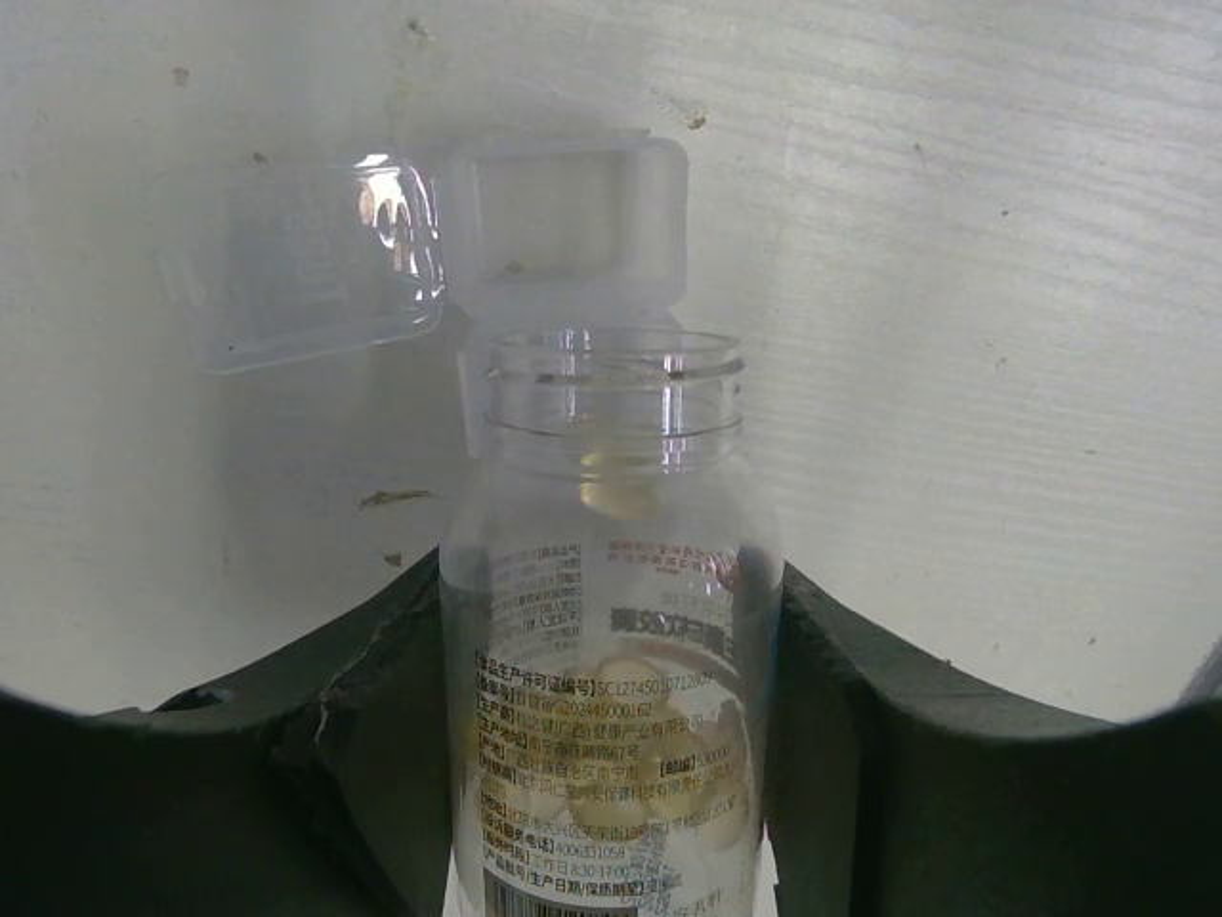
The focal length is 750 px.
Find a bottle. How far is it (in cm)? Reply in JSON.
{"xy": [613, 545], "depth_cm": 9.3}
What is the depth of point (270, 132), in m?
0.13
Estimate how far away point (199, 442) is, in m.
0.15
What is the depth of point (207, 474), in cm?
15.6
